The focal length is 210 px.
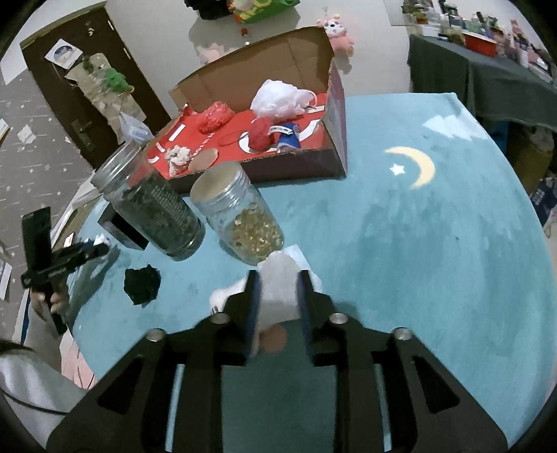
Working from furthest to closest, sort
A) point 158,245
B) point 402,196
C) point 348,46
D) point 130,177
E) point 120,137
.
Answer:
point 120,137 > point 348,46 > point 158,245 > point 402,196 > point 130,177

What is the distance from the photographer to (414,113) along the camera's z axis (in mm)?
234

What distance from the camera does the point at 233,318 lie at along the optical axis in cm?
7.6

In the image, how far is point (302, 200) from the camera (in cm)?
20.5

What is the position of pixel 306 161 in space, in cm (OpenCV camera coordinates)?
(2.8, -5.6, 19.1)

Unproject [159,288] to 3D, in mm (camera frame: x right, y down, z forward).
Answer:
(-128, 72, 202)

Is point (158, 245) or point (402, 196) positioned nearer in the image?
point (402, 196)

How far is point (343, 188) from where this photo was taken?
0.195 m

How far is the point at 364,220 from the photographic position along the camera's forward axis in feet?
0.542

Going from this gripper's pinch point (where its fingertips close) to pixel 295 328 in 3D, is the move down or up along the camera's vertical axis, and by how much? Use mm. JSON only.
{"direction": "down", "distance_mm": 35}

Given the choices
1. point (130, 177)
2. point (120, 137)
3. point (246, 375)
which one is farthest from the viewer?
point (120, 137)

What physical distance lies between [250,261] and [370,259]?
0.311 feet

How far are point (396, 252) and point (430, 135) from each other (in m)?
0.172

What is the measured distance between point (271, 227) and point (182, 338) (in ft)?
0.358

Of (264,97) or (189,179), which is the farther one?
(264,97)

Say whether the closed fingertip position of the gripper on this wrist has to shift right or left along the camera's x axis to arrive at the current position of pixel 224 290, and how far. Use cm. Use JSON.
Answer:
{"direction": "left", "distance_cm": 4.3}

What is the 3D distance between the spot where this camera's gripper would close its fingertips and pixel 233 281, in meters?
0.062

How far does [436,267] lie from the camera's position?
0.117 meters

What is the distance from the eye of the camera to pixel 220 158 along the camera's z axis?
31.8 cm

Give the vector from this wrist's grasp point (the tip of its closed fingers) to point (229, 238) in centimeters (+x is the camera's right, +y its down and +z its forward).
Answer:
(-3.5, -2.4, 2.3)

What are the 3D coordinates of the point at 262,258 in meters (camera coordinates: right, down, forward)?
(-0.011, 0.029, 0.170)

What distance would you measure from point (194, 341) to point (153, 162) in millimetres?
410

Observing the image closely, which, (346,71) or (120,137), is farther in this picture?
(120,137)

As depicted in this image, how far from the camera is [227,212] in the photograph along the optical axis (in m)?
0.132

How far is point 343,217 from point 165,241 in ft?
0.557

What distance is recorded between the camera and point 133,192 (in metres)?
0.151

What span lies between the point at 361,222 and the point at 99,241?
356mm
